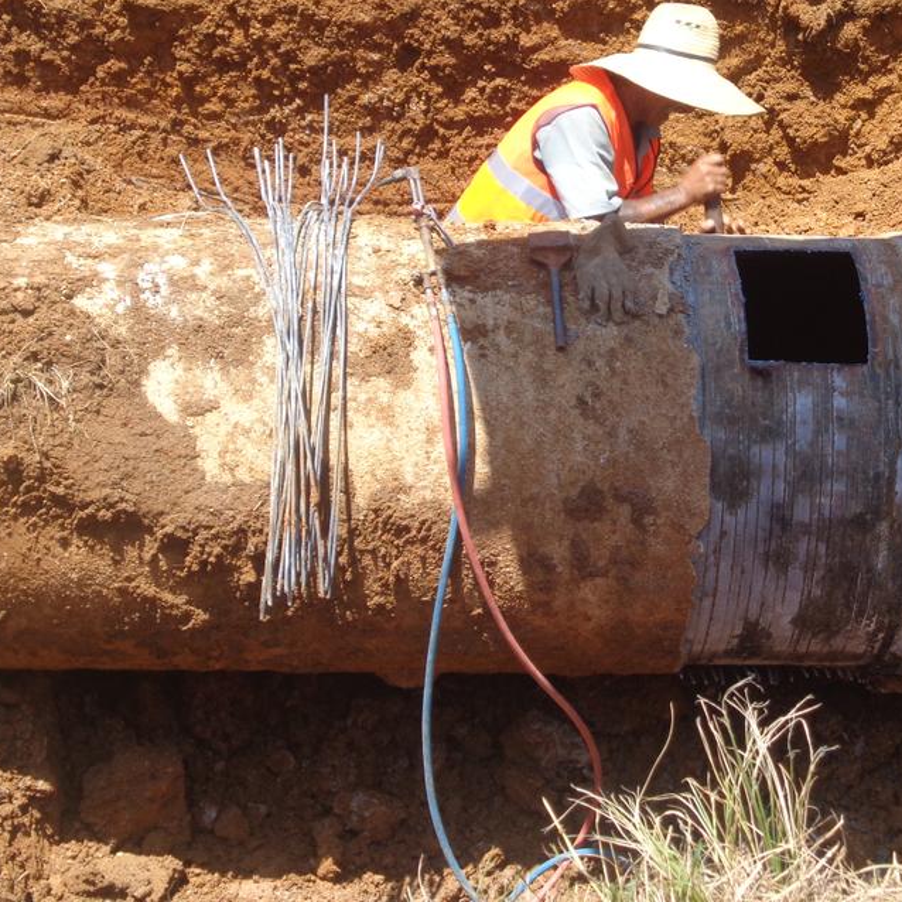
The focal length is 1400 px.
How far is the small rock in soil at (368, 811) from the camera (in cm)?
412.9
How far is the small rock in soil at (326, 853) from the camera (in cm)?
404.7
